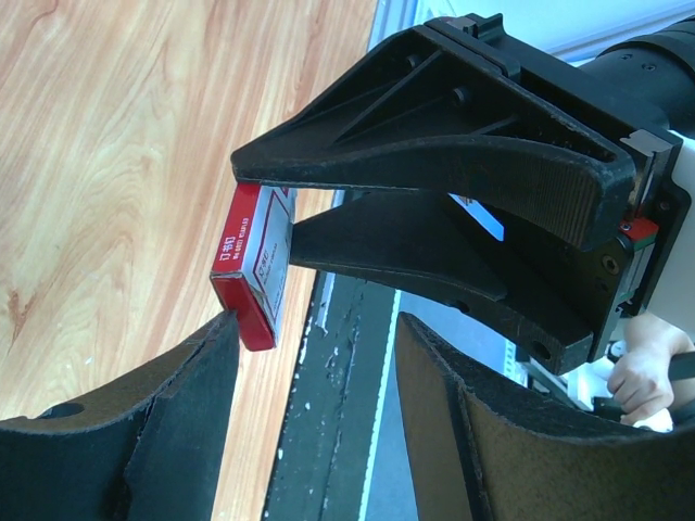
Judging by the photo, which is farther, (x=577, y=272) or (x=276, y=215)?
(x=276, y=215)

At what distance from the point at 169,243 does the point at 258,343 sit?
6.43 inches

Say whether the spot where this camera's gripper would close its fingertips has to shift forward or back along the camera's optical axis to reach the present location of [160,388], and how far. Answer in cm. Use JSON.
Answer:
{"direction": "back", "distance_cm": 6.6}

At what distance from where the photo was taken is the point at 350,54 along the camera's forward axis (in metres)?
0.465

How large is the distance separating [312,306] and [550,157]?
0.301 m

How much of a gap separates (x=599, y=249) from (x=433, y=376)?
65mm

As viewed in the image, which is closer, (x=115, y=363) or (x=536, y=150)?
(x=536, y=150)

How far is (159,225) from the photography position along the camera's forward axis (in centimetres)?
28.3

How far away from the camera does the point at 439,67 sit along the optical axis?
0.151 meters

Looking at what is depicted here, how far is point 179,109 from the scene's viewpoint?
0.301 meters

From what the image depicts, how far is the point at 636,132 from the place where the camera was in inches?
4.54

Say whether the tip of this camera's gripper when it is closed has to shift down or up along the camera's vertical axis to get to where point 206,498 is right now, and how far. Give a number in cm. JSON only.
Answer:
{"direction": "down", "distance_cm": 3.5}

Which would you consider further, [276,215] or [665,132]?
[276,215]

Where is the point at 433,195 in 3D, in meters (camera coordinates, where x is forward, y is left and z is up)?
(0.198, -0.035, 0.027)

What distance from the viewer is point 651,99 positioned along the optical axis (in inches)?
5.56

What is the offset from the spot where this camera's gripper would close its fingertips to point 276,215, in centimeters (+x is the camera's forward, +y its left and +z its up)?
(1.8, 1.5, 3.5)

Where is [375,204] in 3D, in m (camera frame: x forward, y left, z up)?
(0.202, -0.011, 0.024)

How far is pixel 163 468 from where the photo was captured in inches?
2.83

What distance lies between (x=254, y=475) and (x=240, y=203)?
24.7 centimetres

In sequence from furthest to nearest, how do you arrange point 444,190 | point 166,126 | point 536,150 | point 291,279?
point 291,279, point 166,126, point 444,190, point 536,150

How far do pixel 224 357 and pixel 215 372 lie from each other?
0.010 meters

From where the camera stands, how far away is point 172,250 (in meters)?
0.289

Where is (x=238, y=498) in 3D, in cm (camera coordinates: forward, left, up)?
(31.8, 7.6, -16.5)

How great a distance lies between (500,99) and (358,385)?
339mm

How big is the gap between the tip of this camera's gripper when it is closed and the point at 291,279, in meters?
0.231

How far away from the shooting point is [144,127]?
28.0cm

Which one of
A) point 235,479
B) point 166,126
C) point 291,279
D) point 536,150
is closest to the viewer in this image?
point 536,150
